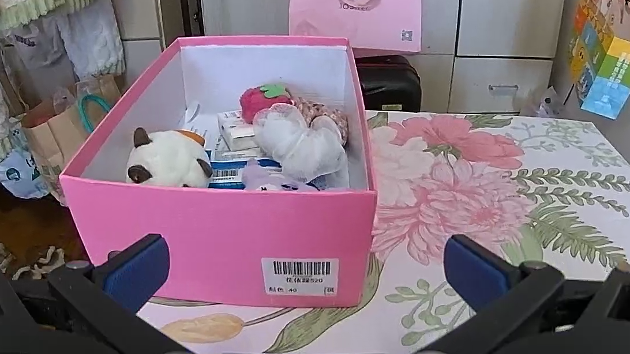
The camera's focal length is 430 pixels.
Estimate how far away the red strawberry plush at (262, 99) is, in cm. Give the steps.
Actual size: about 5.3 cm
Edge pixels: (240, 110), (286, 89)
Size in the image = sqrt((286 - 240)^2 + (110 - 89)^2) = 51 px
Depth = focal length * actual size / size in the image = 430 * 5.3 / 51 = 44.7 cm
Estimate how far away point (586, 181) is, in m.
0.409
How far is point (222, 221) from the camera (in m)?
0.247
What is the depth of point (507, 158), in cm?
45.7
